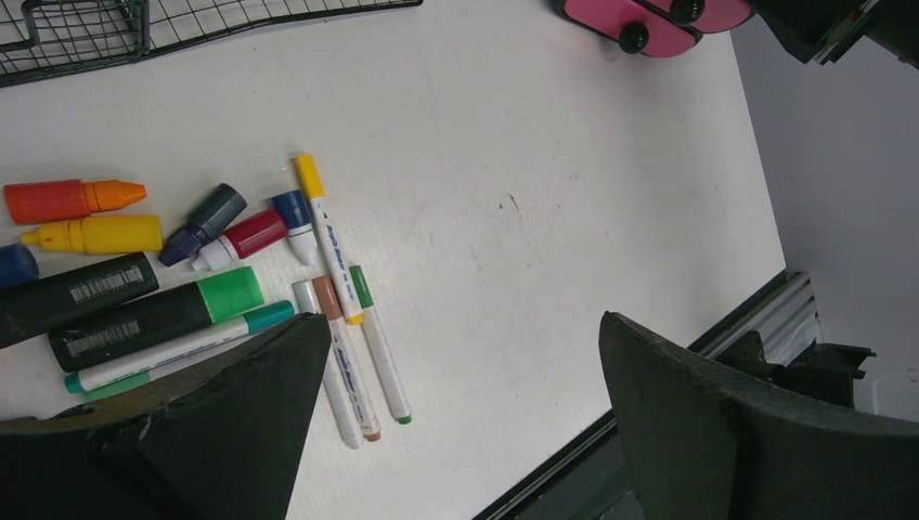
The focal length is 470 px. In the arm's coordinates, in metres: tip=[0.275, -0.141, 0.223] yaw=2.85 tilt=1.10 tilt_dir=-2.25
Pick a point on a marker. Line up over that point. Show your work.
Marker: at (329, 243)
Going straight down, the gripper lands at: (282, 315)
Offset right in the image: about 0.026 m
Offset up in the image: about 0.050 m
Image right, in the arm's axes = (cos(yaw), sin(yaw)) = (cos(2.85), sin(2.85)) = (-0.958, 0.287)
Image up, in the arm's axes = (-sin(yaw), cos(yaw)) = (-0.287, -0.958)
Move = offset right * image right + offset up * image up = 0.026 * (-0.958, 0.287) + 0.050 * (-0.287, -0.958) = (-0.039, -0.040) m
New position = tip + move = (0.275, -0.141) + (-0.039, -0.040) = (0.236, -0.181) m
Distance to move = sqrt((-0.039)^2 + (-0.040)^2) = 0.056 m
Already lined up (within 0.02 m)? 0.056 >= 0.02, so no
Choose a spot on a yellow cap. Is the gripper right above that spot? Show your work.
Yellow cap: at (308, 168)
Going straight down, the gripper lands at: (282, 315)
Offset right in the image: about 0.010 m
Offset up in the image: about 0.100 m
Image right, in the arm's axes = (cos(yaw), sin(yaw)) = (cos(2.85), sin(2.85)) = (-0.958, 0.287)
Image up, in the arm's axes = (-sin(yaw), cos(yaw)) = (-0.287, -0.958)
Move = offset right * image right + offset up * image up = 0.010 * (-0.958, 0.287) + 0.100 * (-0.287, -0.958) = (-0.038, -0.093) m
New position = tip + move = (0.275, -0.141) + (-0.038, -0.093) = (0.237, -0.234) m
Distance to move = sqrt((-0.038)^2 + (-0.093)^2) = 0.100 m
Lined up (within 0.02 m)? 0.100 >= 0.02, so no
